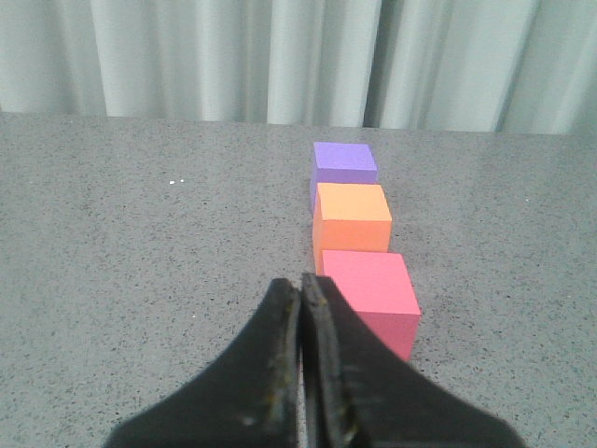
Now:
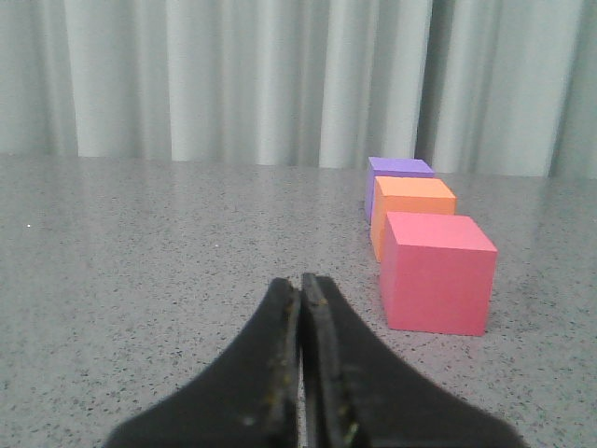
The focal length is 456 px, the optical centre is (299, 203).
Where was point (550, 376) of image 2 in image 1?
hidden
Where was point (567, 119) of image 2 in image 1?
[520, 70]
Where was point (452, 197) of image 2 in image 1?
[390, 219]
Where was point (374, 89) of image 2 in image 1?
[325, 38]
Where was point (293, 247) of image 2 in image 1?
[235, 257]
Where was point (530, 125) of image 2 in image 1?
[482, 79]
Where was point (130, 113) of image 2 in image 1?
[54, 62]
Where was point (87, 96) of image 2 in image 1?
[1, 47]
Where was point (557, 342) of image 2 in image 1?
[468, 376]
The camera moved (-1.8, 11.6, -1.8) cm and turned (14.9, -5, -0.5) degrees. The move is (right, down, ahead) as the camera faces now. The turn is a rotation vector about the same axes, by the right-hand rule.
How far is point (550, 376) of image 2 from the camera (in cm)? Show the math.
Same point in image 1: hidden, so can't triangulate
Estimated depth: about 26.1 cm
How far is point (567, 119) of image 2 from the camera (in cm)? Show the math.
Same point in image 1: (520, 70)
Lens distortion: small
Without the rotation = (520, 70) rotated by (-14.9, 5, 0.5) degrees = (562, 191)
Disparity in y = 191 - 119 = 72 px
Pixels from centre = 191 - 203 = -12 px
Depth = (focal length * move down - pixels from centre * move ahead) / disparity = (456 * 11.6 - (-12) * (-1.8)) / 72 = (5289.6 - 21.6) / 72 = 5268 / 72 = 73.2 cm
